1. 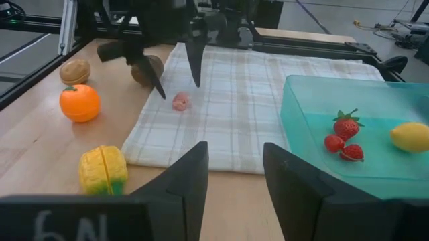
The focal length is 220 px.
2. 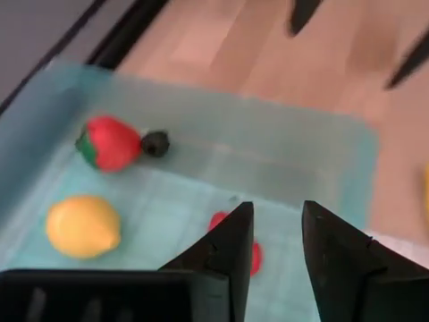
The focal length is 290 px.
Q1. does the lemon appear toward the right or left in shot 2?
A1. left

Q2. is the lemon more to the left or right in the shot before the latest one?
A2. right

